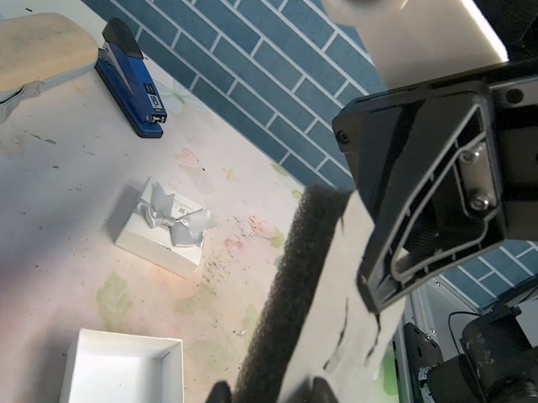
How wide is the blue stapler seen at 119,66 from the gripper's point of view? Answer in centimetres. 5.5
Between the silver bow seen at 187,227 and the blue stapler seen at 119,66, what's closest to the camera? silver bow
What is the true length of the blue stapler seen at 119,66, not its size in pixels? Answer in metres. 0.150
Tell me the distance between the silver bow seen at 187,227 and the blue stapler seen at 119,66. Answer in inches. 9.1
